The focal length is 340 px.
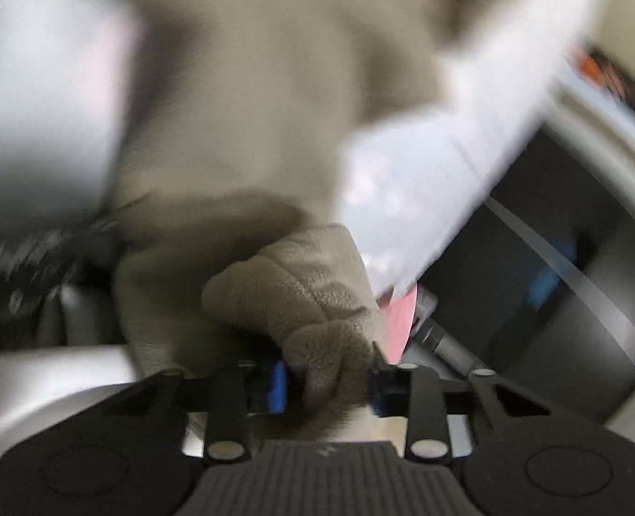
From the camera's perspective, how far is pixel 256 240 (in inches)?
7.85

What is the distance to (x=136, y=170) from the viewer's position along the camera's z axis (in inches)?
6.23

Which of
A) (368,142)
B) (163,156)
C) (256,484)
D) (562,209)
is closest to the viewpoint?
(256,484)

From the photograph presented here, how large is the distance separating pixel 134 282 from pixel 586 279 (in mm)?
2412

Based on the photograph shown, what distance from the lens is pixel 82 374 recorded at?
12.4cm

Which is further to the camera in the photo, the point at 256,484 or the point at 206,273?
the point at 206,273

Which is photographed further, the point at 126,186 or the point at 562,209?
the point at 562,209

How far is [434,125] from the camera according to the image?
43.7cm

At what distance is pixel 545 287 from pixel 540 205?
1.752 ft

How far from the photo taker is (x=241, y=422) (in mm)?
67

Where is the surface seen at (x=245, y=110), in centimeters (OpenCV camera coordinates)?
(-3.9, -7.9, 17.1)

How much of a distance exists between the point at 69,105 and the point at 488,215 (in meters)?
2.297

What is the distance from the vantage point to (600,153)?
5.267ft

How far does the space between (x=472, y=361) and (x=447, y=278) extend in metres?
0.604

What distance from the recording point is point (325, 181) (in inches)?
9.02

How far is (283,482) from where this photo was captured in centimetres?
4.8

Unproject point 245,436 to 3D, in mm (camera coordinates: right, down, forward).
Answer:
(-15, 35, 61)
